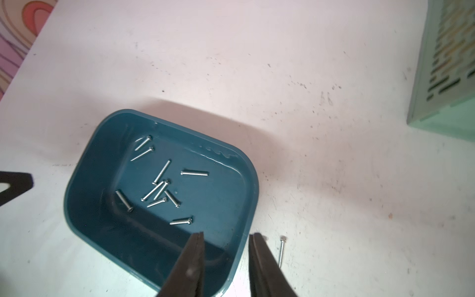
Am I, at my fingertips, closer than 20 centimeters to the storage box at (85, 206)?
no
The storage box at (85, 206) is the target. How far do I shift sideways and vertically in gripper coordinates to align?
21.4 centimeters left, then 9.2 centimeters down
